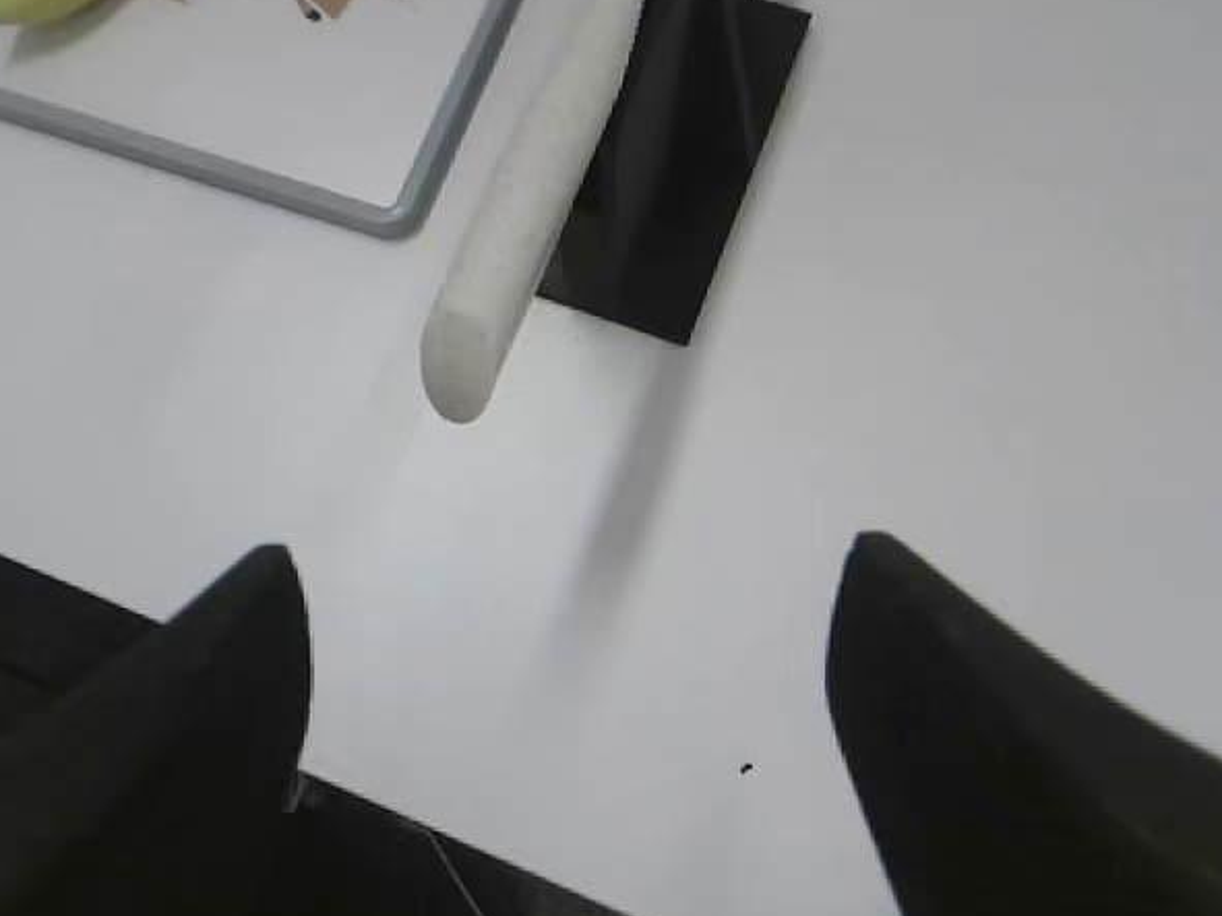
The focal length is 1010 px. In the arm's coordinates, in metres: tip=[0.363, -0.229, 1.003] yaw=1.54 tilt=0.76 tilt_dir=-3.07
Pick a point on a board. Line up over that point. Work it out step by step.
Board: pixel (311, 87)
Where the gripper would land: (627, 709)
Gap right in the picture ≈ -0.123 m
Gap up in the picture ≈ 0.244 m
Picture right, in the arm's axes = (cos(yaw), sin(yaw)) = (cos(1.54), sin(1.54)) = (0.031, 1.000)
Picture up, in the arm's axes = (-sin(yaw), cos(yaw)) = (-1.000, 0.031)
Move = gap right * picture right + gap up * picture up = -0.123 * (0.031, 1.000) + 0.244 * (-1.000, 0.031) = (-0.248, -0.115) m
Target = tip + move = (0.363, -0.229) + (-0.248, -0.115) = (0.115, -0.344) m
Length of the move = sqrt((-0.248)^2 + (-0.115)^2) = 0.273 m
Lined up to begin with (within 0.02 m)? 0.273 >= 0.02, so no
